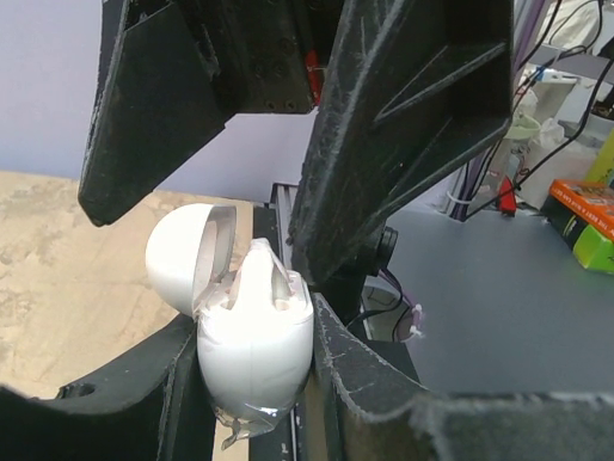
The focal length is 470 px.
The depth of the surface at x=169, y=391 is 3 inches.
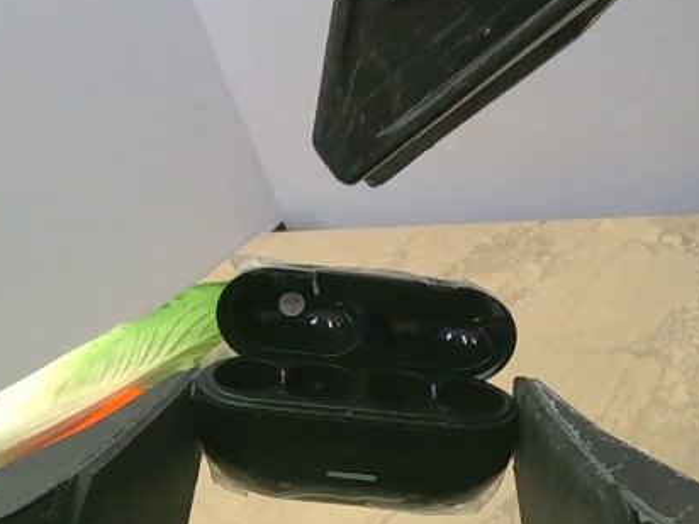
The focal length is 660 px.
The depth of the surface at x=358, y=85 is 5 inches.
